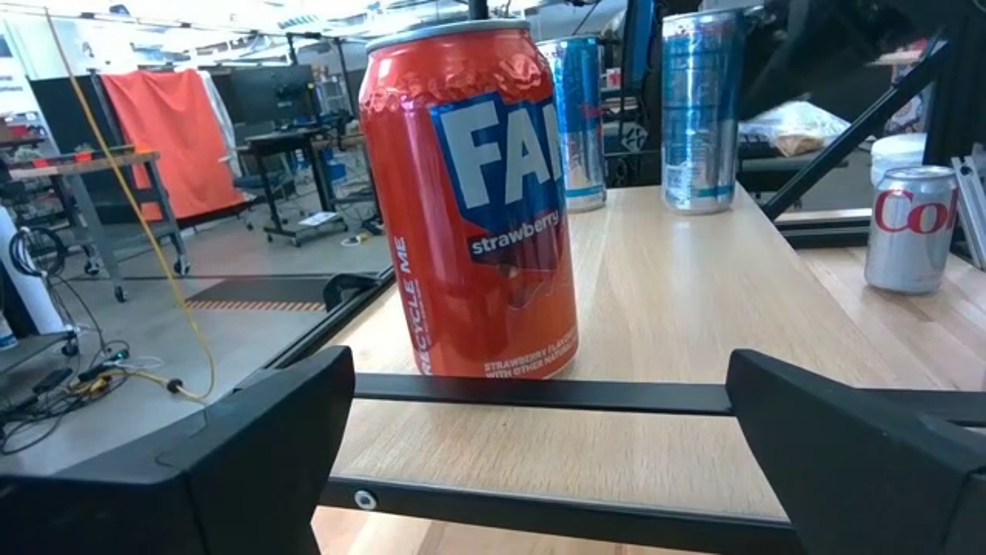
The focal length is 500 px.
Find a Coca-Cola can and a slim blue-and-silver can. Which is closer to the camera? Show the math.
Coca-Cola can: pixel (915, 202), depth ~ 48.8 cm
Slim blue-and-silver can: pixel (703, 36), depth ~ 33.7 cm
Comparison: 33.7 < 48.8
Closer to the camera: slim blue-and-silver can
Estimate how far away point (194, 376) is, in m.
2.47
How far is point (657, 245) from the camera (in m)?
0.32
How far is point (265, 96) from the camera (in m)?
3.61
